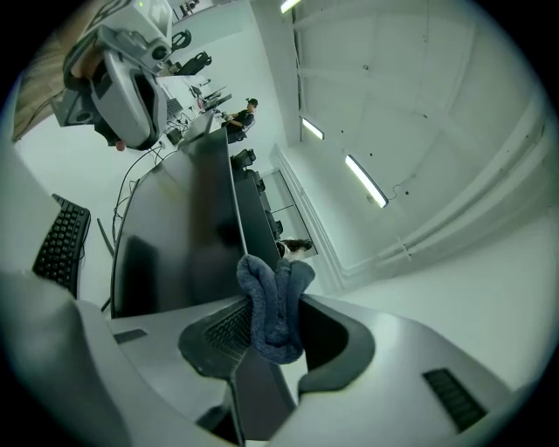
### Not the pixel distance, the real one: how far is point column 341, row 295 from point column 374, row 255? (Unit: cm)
111.3

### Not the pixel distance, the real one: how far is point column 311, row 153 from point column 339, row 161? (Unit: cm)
166.5

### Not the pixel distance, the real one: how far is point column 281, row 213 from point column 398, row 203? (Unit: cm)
323.0

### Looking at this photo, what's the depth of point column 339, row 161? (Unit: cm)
339.7

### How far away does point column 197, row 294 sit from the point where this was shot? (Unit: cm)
12.3

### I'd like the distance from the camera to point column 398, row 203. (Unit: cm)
194.4

